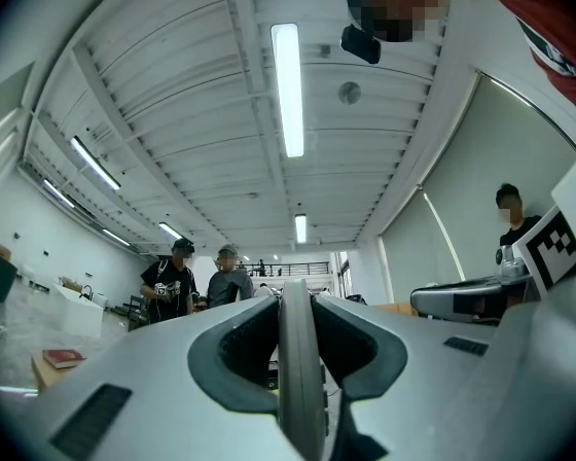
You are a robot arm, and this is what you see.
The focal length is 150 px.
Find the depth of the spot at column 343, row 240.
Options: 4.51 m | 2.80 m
4.51 m
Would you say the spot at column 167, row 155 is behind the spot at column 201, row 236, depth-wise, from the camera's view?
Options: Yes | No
No
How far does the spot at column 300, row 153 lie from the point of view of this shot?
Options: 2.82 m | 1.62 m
1.62 m
